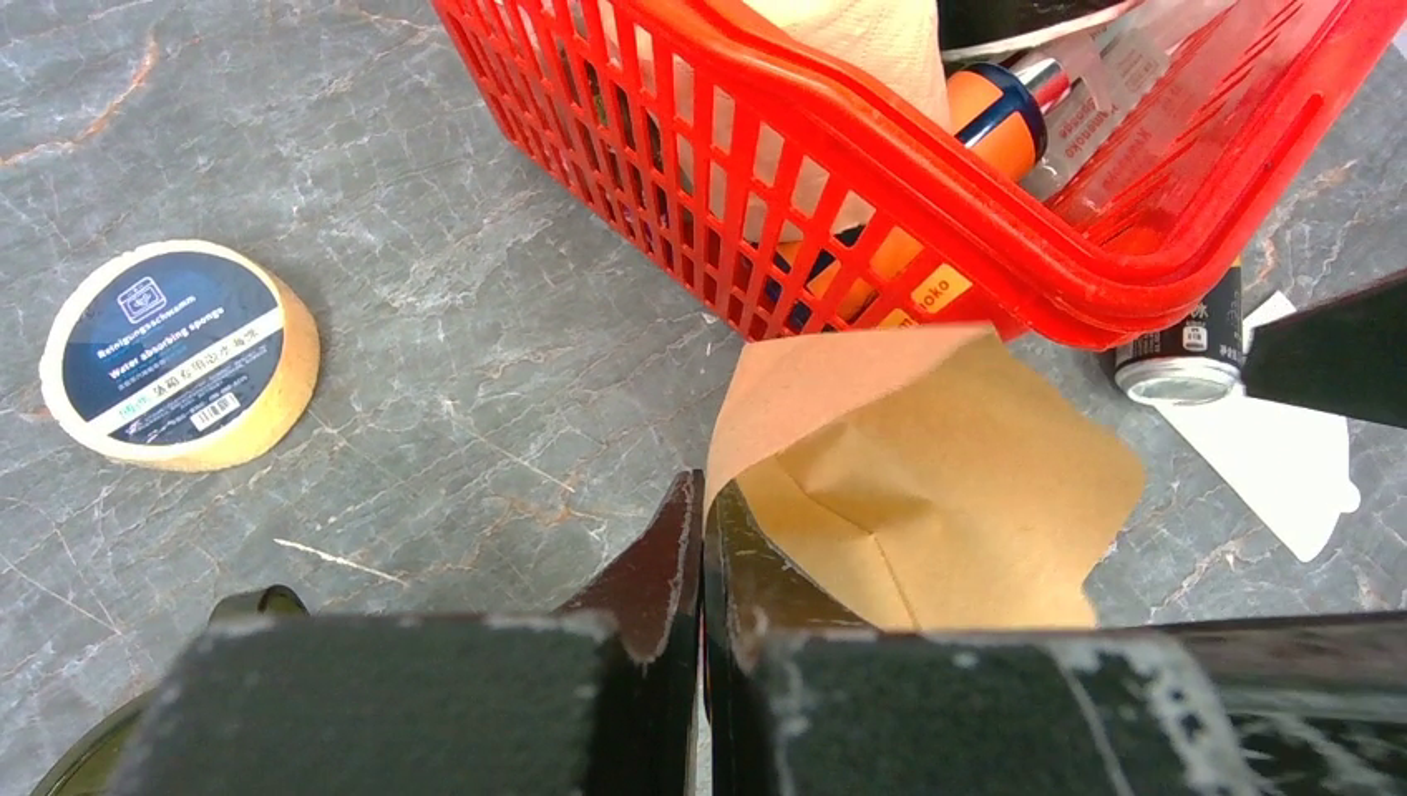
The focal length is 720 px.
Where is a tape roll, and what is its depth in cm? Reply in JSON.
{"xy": [178, 365], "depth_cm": 32.2}
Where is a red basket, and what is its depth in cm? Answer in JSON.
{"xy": [1087, 266], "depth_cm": 13.8}
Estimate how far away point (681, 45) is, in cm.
15.8
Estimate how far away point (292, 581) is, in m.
0.34
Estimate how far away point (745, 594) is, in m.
0.08
